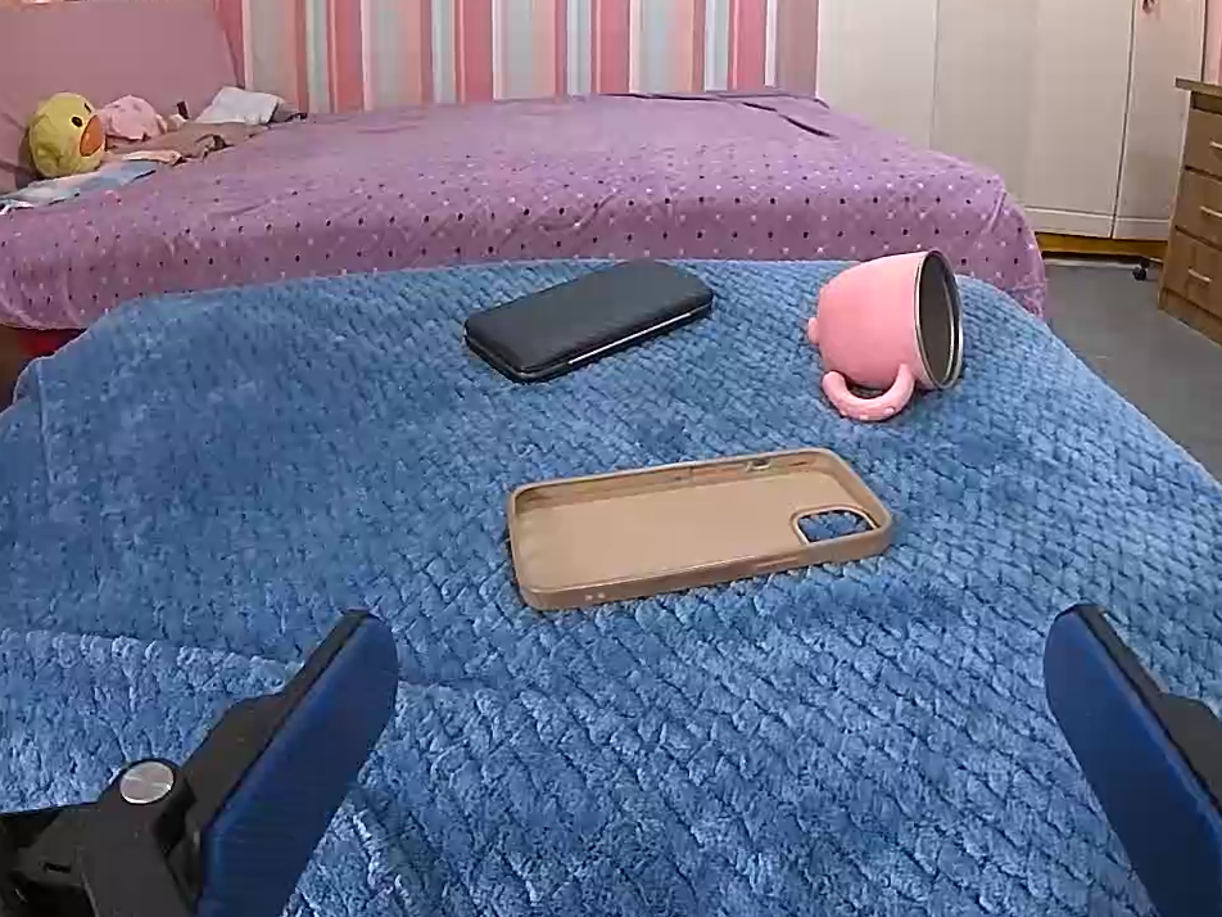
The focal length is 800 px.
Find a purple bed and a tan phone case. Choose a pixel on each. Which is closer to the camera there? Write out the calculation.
Purple bed: pixel (485, 195), depth ≈ 109.2 cm
Tan phone case: pixel (697, 528), depth ≈ 31.8 cm
Compare the depths: 31.8 < 109.2
Answer: tan phone case
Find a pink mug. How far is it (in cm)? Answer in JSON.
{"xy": [890, 343], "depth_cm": 41.1}
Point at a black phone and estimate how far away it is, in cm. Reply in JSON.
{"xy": [588, 335], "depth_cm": 46.9}
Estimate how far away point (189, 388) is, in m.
0.410
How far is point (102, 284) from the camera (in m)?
0.999
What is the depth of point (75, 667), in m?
0.199
